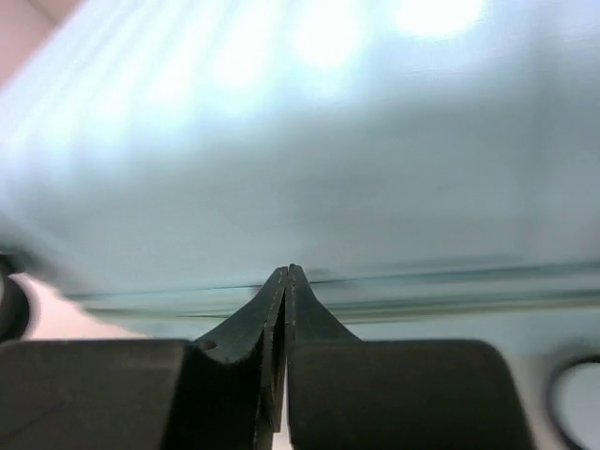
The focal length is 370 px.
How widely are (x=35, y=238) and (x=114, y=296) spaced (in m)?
0.053

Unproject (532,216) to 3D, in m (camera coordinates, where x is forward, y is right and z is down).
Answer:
(0.132, 0.084, -0.004)

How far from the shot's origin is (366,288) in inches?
6.93

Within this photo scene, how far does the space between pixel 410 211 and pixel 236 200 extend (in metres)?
0.070

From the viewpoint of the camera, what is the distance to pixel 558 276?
15.2 cm

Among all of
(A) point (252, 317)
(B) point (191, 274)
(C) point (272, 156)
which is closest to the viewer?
(A) point (252, 317)

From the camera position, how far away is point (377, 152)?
0.125m

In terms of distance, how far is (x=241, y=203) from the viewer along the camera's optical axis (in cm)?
15.3

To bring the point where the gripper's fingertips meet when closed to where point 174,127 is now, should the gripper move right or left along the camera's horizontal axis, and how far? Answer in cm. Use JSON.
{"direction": "left", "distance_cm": 4.3}

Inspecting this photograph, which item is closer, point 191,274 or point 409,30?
point 409,30

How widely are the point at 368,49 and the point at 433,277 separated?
3.97 inches

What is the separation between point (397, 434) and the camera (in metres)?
0.027

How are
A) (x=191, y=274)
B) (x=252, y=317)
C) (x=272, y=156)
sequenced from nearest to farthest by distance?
1. (x=252, y=317)
2. (x=272, y=156)
3. (x=191, y=274)

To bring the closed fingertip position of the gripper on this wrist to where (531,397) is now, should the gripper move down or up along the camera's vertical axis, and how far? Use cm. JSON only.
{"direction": "down", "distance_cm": 8.0}

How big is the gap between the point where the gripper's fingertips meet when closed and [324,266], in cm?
2.6

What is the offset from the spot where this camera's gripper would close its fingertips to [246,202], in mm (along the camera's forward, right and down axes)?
(3, -17, -29)

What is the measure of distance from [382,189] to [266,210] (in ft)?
0.158

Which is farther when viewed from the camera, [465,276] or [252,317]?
[465,276]

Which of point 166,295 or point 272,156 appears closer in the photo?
point 272,156

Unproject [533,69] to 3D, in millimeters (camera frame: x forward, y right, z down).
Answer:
(101, 65, -44)

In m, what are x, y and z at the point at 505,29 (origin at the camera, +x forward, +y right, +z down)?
(0.100, 0.057, -0.055)

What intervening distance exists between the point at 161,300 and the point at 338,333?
16.1 centimetres

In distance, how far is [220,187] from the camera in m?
0.150

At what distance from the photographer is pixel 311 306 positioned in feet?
0.328

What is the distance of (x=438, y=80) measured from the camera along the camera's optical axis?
109 millimetres

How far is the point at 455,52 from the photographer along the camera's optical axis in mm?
105

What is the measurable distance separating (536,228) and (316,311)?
96 millimetres
